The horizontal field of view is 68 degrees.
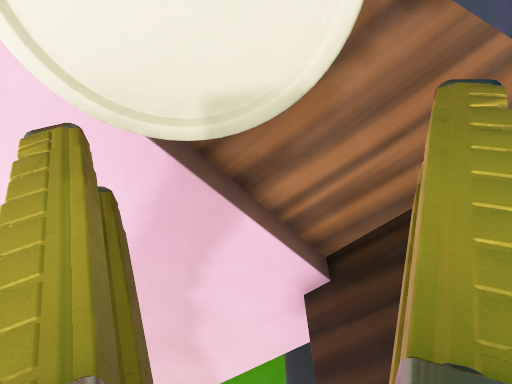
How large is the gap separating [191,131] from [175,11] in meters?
0.03

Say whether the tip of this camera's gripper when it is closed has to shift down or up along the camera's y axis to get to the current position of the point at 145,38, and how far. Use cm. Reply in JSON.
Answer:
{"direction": "up", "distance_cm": 2.2}

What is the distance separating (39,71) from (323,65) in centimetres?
7.1

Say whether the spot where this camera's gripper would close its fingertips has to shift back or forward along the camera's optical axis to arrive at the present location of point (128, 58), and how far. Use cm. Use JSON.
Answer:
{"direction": "back", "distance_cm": 5.1}

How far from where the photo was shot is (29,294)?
76 mm

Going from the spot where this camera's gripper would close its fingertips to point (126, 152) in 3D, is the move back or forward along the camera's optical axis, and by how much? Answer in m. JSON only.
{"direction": "forward", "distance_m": 0.170}

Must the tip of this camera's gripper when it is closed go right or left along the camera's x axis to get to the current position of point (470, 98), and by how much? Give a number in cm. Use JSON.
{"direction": "right", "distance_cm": 6.3}

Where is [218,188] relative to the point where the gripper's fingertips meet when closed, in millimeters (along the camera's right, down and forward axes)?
(-36, 12, 204)

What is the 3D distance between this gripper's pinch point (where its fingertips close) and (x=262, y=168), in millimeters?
226

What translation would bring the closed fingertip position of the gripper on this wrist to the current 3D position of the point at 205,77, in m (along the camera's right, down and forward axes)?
(-0.014, -0.014, -0.047)

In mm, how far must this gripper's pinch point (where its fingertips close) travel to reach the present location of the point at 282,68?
52

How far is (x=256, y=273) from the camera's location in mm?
419

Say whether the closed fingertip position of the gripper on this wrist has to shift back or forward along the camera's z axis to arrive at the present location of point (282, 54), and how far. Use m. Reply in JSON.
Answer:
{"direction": "back", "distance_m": 0.051}

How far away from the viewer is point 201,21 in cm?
9.0

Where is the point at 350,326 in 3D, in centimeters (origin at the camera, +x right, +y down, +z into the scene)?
(9.4, 13.4, 37.6)

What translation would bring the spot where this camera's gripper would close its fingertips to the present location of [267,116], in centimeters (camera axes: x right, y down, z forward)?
(0.2, -0.5, -4.2)

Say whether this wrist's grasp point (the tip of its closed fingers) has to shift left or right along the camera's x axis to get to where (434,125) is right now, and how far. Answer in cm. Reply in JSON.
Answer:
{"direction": "right", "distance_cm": 5.0}

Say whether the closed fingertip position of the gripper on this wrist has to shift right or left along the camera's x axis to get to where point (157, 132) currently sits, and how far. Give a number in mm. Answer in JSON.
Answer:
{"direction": "left", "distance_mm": 29}

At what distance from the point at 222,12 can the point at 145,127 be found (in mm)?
37

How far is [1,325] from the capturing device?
71 mm
